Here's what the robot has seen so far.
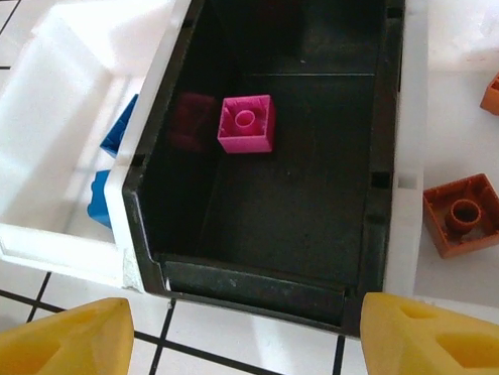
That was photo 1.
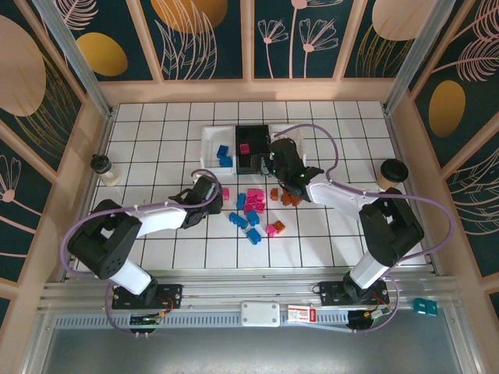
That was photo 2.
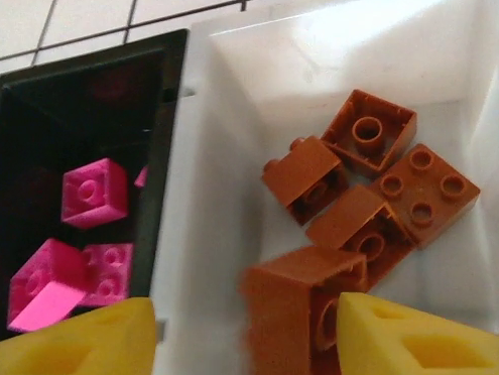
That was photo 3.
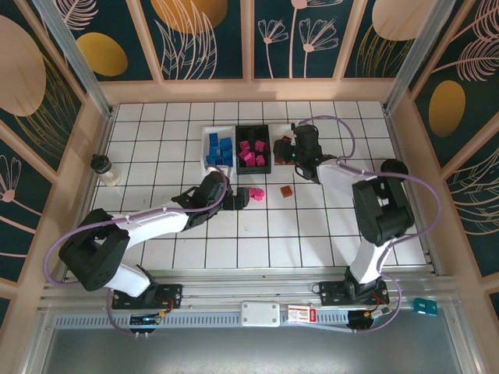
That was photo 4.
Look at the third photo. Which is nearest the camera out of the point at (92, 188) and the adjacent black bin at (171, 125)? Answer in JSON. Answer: {"result": "adjacent black bin at (171, 125)"}
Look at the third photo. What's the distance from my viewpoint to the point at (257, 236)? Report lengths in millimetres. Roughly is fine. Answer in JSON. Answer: {"result_mm": 195}
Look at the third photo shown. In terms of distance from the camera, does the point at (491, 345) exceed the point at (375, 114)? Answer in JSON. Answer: {"result": false}
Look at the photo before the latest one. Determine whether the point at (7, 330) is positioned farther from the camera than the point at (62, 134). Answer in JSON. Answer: {"result": false}
